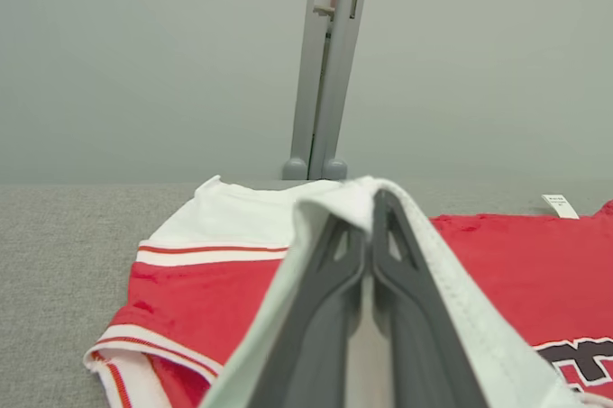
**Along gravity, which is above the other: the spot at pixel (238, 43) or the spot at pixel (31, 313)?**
the spot at pixel (238, 43)

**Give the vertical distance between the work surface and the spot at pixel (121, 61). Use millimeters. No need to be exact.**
roughly 18 millimetres

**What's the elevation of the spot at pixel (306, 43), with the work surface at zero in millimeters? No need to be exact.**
roughly 66 millimetres

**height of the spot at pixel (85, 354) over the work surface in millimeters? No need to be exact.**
roughly 0 millimetres

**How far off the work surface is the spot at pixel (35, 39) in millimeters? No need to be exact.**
roughly 38 millimetres

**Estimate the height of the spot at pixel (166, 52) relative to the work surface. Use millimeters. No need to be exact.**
roughly 35 millimetres

